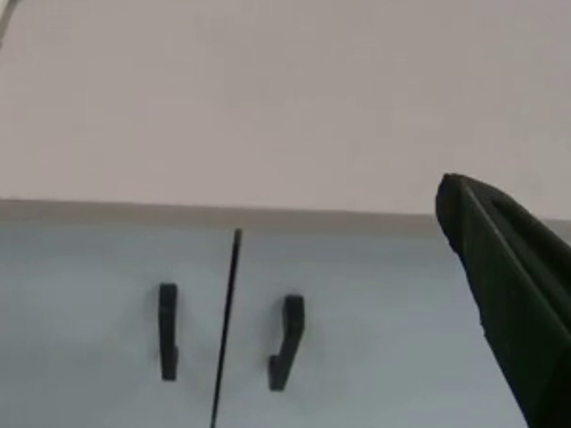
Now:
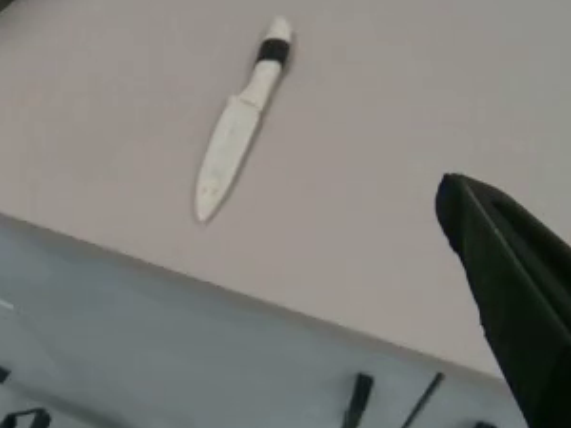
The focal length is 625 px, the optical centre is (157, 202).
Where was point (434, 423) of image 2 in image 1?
[248, 320]
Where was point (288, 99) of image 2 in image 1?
[23, 18]
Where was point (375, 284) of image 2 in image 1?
[145, 154]
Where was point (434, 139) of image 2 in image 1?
[174, 27]
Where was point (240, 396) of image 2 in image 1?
[55, 377]
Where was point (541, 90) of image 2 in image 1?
out of view
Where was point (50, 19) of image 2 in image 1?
out of view
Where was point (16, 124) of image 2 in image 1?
out of view
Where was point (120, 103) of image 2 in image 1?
out of view
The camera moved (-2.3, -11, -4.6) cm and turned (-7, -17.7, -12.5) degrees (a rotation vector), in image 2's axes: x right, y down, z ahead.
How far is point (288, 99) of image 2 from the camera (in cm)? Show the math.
Same point in image 1: (23, 18)
Lens distortion: small
Corrected for the turn = (23, 18) rotated by (7, 17.7, 12.5) degrees = (269, -71)
Shift in y = -71 - 99 = -170 px
Pixels from centre = -71 - 202 = -273 px
Depth = (focal length * move down - pixels from centre * move ahead) / shift = (625 * (-11) - (-273) * (-4.6)) / (-170) = (-6875 - 1255.8) / (-170) = -8130.8 / (-170) = 47.8 cm
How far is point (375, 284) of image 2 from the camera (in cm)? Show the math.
Same point in image 1: (145, 154)
Lens distortion: small
Corrected for the turn = (145, 154) rotated by (7, 17.7, 12.5) degrees = (364, 92)
Shift in y = 92 - 284 = -192 px
Pixels from centre = 92 - 202 = -110 px
Depth = (focal length * move down - pixels from centre * move ahead) / shift = (625 * (-11) - (-110) * (-4.6)) / (-192) = (-6875 - 506) / (-192) = -7381 / (-192) = 38.4 cm
